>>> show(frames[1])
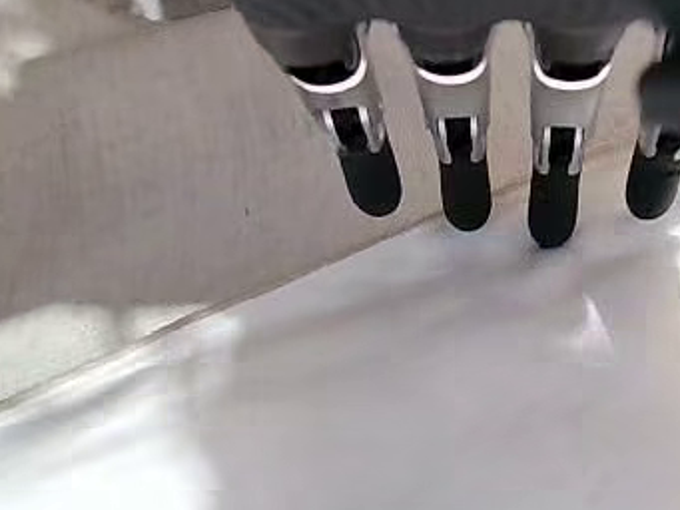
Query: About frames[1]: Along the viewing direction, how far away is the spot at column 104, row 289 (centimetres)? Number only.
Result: 28.7
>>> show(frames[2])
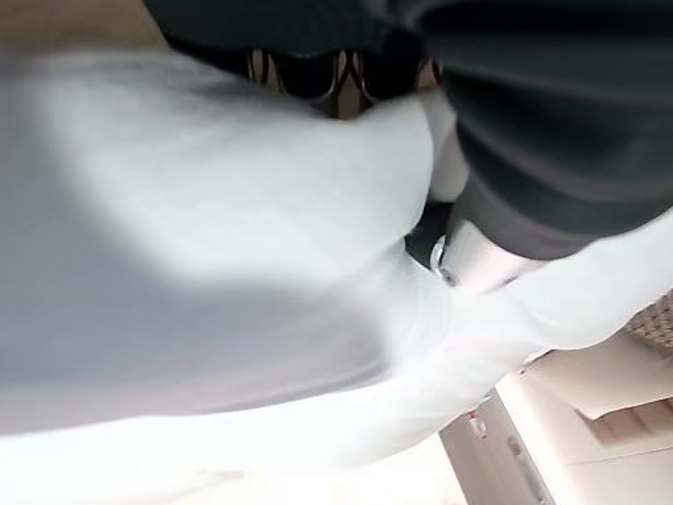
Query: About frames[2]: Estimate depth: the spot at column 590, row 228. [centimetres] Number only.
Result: 9.1
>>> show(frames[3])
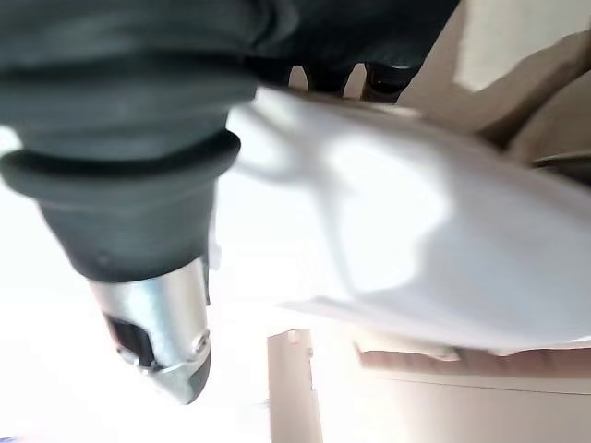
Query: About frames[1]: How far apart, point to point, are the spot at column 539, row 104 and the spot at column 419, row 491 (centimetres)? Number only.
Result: 10.1
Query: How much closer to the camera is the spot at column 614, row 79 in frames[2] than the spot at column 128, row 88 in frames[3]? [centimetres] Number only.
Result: 4.7
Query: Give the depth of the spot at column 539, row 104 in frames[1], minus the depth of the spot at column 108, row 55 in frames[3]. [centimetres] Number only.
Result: 5.2
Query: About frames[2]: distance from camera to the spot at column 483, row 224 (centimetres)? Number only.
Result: 11.1
